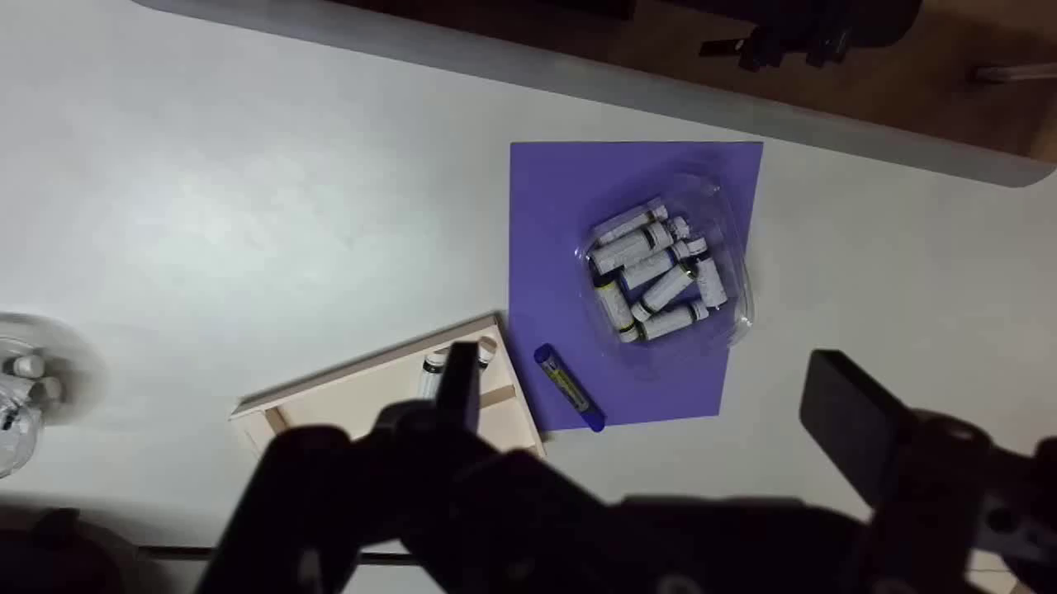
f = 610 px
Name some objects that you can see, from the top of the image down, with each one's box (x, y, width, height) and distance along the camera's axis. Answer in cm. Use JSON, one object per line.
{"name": "purple paper sheet", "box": [509, 143, 253, 288], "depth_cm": 59.4}
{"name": "clear plastic bowl", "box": [574, 162, 181, 213], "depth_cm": 61.2}
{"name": "small white vial", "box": [595, 205, 73, 41], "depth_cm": 59.8}
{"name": "small white vial", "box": [589, 217, 101, 58], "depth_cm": 59.0}
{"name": "small white vial", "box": [620, 238, 87, 53], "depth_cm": 61.8}
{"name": "small white vial", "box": [696, 257, 32, 51], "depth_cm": 63.1}
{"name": "small white vial", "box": [632, 259, 66, 63], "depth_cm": 61.9}
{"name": "small white vial", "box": [594, 274, 41, 67], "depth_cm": 62.2}
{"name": "small white vial", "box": [640, 300, 69, 40], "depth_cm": 65.1}
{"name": "wooden tray", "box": [229, 315, 316, 142], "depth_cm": 64.3}
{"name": "blue marker", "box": [534, 343, 71, 89], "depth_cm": 65.0}
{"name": "small white vial", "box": [2, 355, 43, 25], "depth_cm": 55.2}
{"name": "small white vial", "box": [37, 377, 27, 30], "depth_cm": 57.0}
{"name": "clear plastic bowl", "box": [0, 399, 42, 79], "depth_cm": 53.8}

